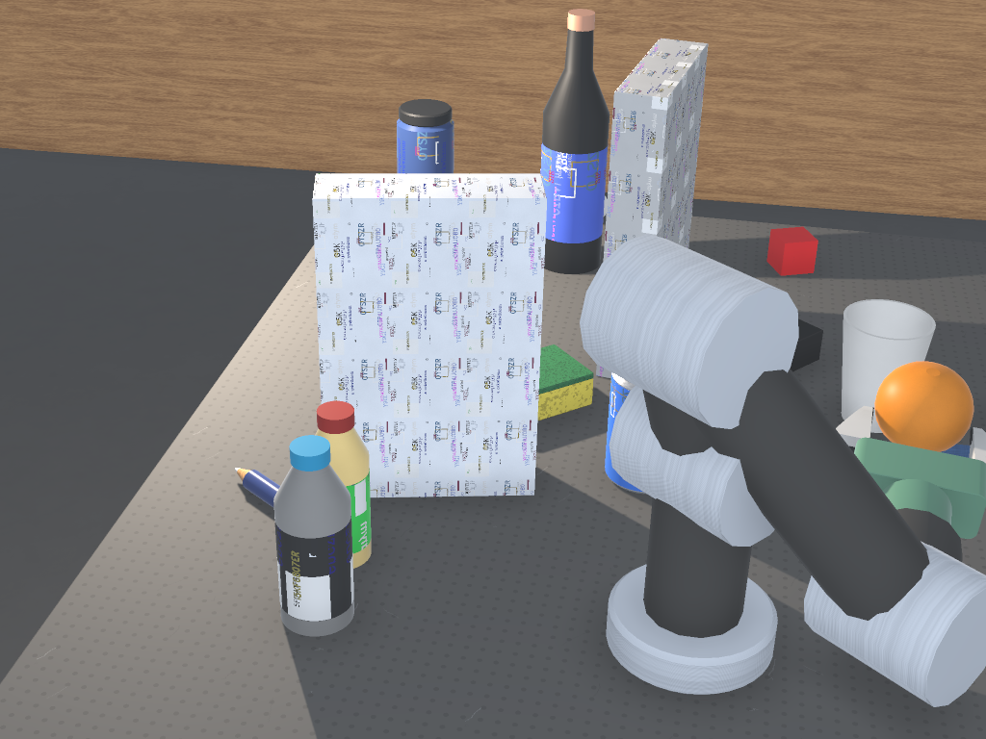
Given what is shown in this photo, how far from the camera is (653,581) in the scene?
1079 mm

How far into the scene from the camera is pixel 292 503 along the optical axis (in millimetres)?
1071

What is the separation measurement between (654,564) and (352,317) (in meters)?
0.327

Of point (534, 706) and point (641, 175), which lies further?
point (641, 175)

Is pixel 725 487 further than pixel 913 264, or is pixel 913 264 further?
pixel 913 264

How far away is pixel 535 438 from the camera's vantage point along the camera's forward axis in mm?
1268

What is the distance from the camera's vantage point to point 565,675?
1.088 metres

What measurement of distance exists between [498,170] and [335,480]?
9.956ft

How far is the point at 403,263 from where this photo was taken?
1.178 m

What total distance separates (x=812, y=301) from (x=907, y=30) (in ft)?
7.549

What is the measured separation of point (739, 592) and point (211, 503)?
18.88 inches

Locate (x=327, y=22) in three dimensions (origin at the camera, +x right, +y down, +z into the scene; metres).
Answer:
(-0.447, -0.939, 3.908)

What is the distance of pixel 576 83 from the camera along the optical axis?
1611 mm

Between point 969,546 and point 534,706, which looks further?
point 969,546

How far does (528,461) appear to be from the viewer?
127.9cm

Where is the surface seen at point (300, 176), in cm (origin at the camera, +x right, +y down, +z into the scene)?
(-54.3, -54.6, 408.4)

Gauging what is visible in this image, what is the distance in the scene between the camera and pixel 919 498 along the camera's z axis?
3.639ft

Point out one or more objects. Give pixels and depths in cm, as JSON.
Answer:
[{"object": "cube", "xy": [791, 251], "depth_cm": 170.2}, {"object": "cup", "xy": [879, 352], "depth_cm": 135.3}]
